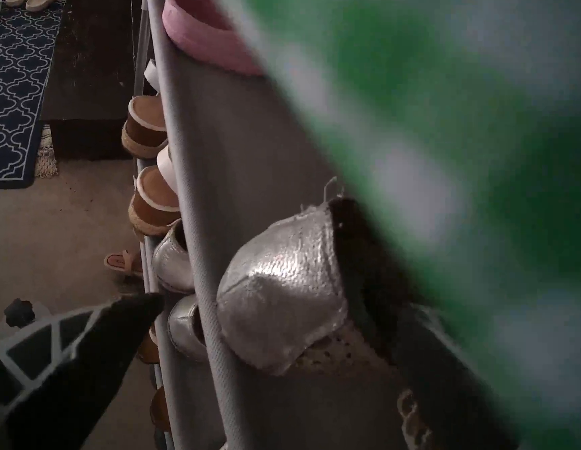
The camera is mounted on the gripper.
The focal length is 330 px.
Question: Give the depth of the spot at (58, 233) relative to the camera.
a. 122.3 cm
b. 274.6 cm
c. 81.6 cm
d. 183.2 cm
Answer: c

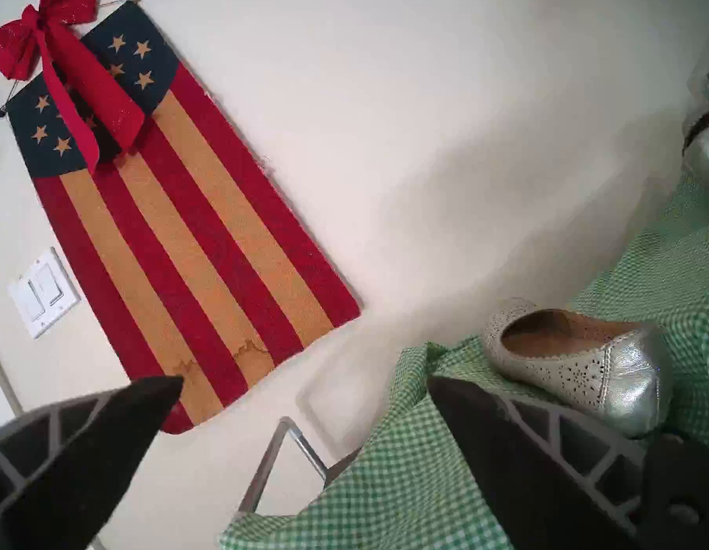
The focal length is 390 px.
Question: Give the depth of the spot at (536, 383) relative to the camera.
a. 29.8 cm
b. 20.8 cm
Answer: a

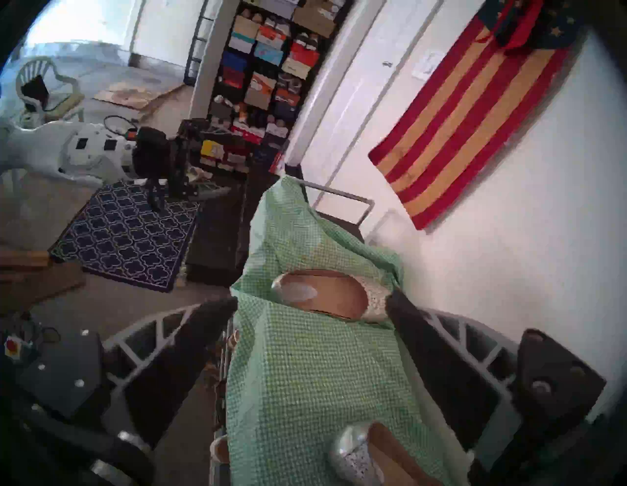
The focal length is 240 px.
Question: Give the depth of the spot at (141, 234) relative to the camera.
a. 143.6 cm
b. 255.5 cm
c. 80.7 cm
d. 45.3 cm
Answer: a

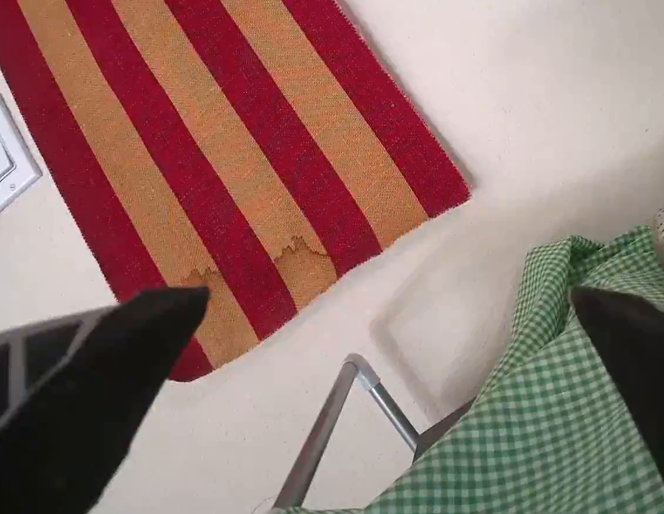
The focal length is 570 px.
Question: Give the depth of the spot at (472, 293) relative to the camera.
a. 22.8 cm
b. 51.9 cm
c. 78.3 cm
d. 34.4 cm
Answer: b

